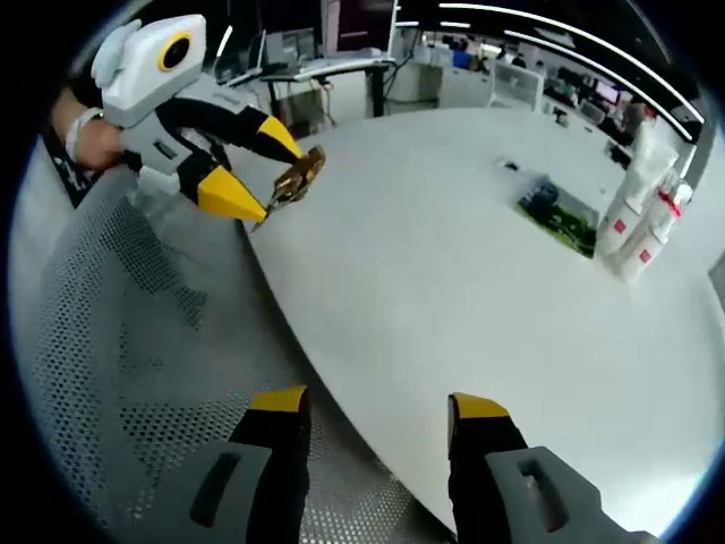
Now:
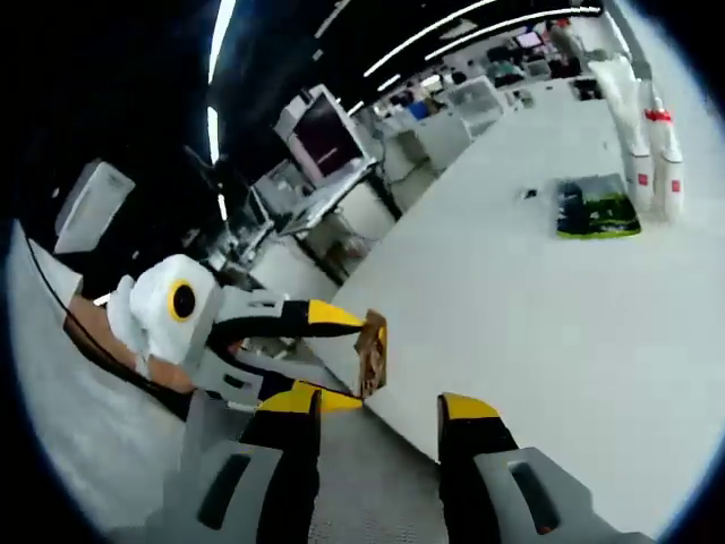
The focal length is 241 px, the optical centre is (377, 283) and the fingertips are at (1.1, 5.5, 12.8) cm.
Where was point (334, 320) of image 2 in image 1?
[280, 139]
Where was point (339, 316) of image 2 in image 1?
[285, 139]
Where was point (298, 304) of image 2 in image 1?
[257, 113]
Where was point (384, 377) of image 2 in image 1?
[300, 197]
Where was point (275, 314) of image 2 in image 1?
[234, 111]
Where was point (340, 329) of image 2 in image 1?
[278, 151]
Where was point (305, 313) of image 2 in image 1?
[259, 122]
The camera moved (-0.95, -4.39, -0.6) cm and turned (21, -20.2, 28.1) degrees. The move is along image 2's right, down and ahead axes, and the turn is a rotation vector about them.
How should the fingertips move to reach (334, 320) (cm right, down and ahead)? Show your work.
In image 1: (280, 139)
Lens distortion: too large to triangulate
Depth: about 17.7 cm
Right of the camera = (x - centre x) * depth / focal length = (334 - 377) * 17.7 / 241 = -3.2 cm
Down from the camera = (y - centre y) * depth / focal length = (320 - 283) * 17.7 / 241 = 2.7 cm
Offset = (right, down, depth) - fingertips = (-3.2, 2.7, 17.7) - (1.1, 5.5, 12.8) = (-4.3, -2.8, 4.9) cm
Between the fingers? no
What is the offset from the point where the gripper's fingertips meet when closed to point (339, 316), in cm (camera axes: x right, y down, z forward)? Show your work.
In image 1: (285, 139)
Lens distortion: too large to triangulate
Depth: about 18.0 cm
Right of the camera = (x - centre x) * depth / focal length = (339 - 377) * 18.0 / 241 = -2.8 cm
Down from the camera = (y - centre y) * depth / focal length = (316 - 283) * 18.0 / 241 = 2.5 cm
Offset = (right, down, depth) - fingertips = (-2.8, 2.5, 18.0) - (1.1, 5.5, 12.8) = (-3.9, -3.0, 5.2) cm
Between the fingers? no
